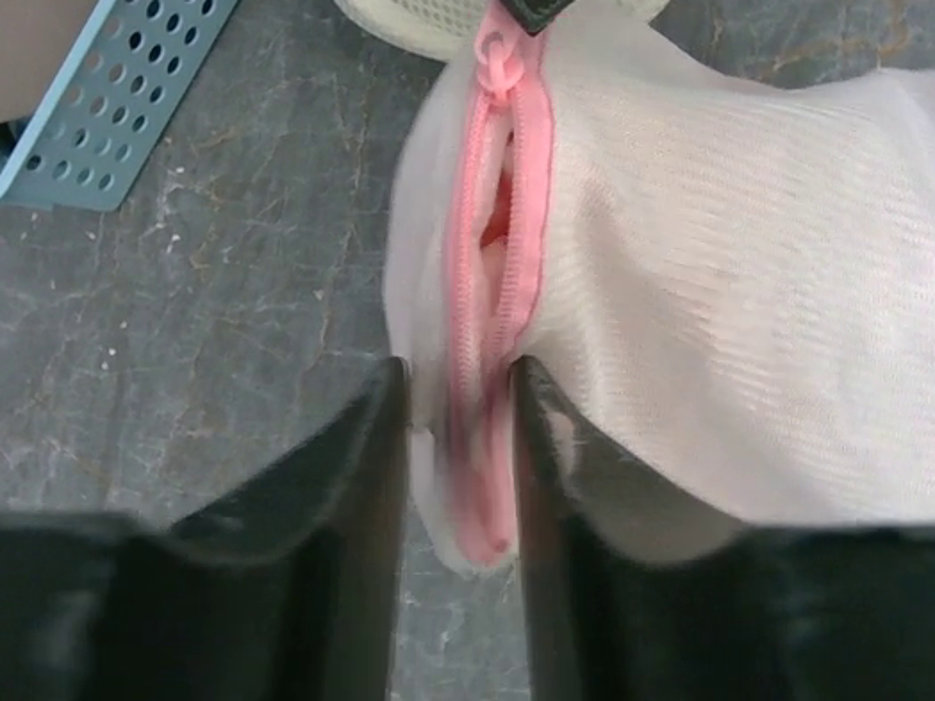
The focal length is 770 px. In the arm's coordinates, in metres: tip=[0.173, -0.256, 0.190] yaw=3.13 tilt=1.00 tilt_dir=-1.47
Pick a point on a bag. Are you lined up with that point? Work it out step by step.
Bag: at (780, 266)
Spot straight below the gripper: (459, 373)
Gap right in the picture ≈ 0.063 m
Gap up in the picture ≈ 0.020 m
Picture right, in the arm's axes = (cos(yaw), sin(yaw)) = (cos(3.13), sin(3.13)) = (-1.000, 0.012)
Picture up, in the arm's axes = (-sin(yaw), cos(yaw)) = (-0.012, -1.000)
Move = gap right × picture right + gap up × picture up = 0.063 × (-1.000, 0.012) + 0.020 × (-0.012, -1.000) = (-0.063, -0.019) m
New position = tip + move = (0.173, -0.256) + (-0.063, -0.019) = (0.110, -0.275) m
Length of the move = √((-0.063)² + (-0.019)²) = 0.066 m
Lined up (within 0.02 m)? 0.066 ≥ 0.02, so no
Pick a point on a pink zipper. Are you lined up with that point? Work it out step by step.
Pink zipper: at (511, 131)
Spot straight below the gripper: (459, 373)
Gap right in the picture ≈ 0.014 m
Gap up in the picture ≈ 0.042 m
Picture right, in the arm's axes = (cos(yaw), sin(yaw)) = (cos(3.13), sin(3.13)) = (-1.000, 0.012)
Picture up, in the arm's axes = (-sin(yaw), cos(yaw)) = (-0.012, -1.000)
Move = gap right × picture right + gap up × picture up = 0.014 × (-1.000, 0.012) + 0.042 × (-0.012, -1.000) = (-0.015, -0.042) m
New position = tip + move = (0.173, -0.256) + (-0.015, -0.042) = (0.158, -0.298) m
Length of the move = √((-0.015)² + (-0.042)²) = 0.045 m
Lined up (within 0.02 m)? 0.045 ≥ 0.02, so no
